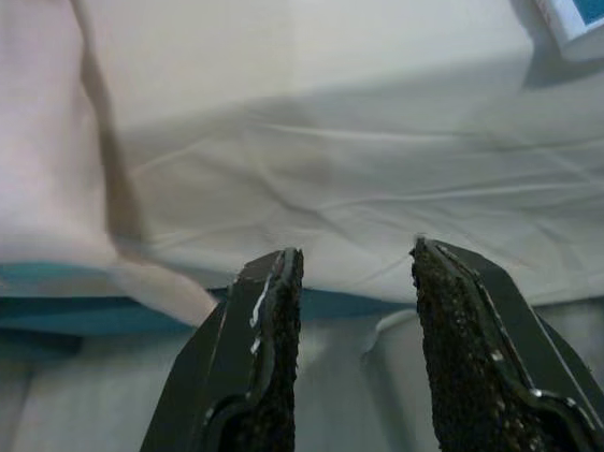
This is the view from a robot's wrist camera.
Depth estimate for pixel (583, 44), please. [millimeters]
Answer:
about 133 millimeters
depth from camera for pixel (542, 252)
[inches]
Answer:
about 9.4 inches
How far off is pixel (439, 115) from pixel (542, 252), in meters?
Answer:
about 0.124 meters
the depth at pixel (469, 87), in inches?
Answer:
about 6.1 inches
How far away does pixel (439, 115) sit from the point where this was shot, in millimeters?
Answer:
about 164 millimeters
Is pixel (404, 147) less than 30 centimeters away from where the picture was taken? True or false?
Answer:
true
